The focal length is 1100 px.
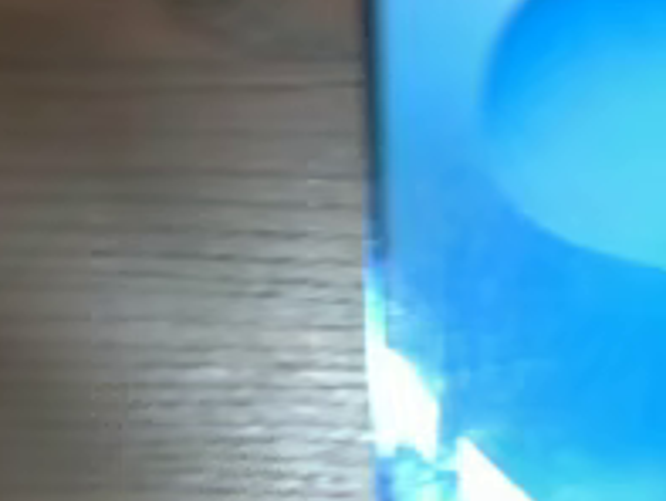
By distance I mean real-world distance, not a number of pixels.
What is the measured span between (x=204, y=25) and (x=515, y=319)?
0.202 feet

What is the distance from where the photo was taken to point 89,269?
175 mm

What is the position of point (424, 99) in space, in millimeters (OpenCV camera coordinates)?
(13, -21, 151)

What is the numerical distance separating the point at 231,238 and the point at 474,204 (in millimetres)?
38

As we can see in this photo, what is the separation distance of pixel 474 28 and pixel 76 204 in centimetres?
6.5

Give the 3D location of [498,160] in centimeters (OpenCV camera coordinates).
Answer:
(2.4, -1.3, 15.5)

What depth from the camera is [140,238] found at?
17.3cm

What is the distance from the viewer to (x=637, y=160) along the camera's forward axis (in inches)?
6.02

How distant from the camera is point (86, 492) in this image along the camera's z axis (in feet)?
0.64

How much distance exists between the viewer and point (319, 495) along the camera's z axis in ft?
0.63

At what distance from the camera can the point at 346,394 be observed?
183mm

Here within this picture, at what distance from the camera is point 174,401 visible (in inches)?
7.29

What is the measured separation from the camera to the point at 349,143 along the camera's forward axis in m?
0.16

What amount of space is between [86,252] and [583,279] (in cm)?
7.5

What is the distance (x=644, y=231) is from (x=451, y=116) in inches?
1.32

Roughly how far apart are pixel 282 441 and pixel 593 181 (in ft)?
0.23

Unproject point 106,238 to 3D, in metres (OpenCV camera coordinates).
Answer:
(-0.033, -0.002, 0.173)

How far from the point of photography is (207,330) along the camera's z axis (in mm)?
179
